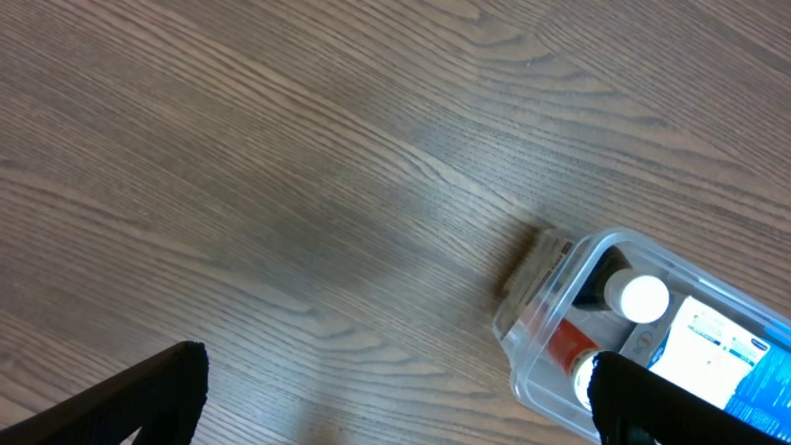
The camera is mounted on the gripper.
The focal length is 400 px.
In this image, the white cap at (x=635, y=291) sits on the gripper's right.
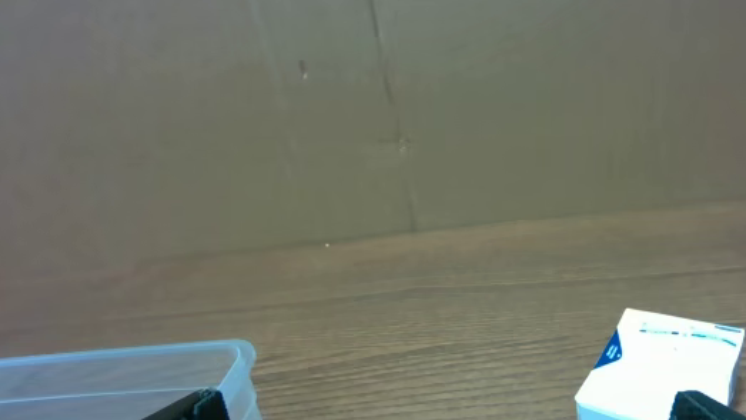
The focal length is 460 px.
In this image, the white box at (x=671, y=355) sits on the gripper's right.
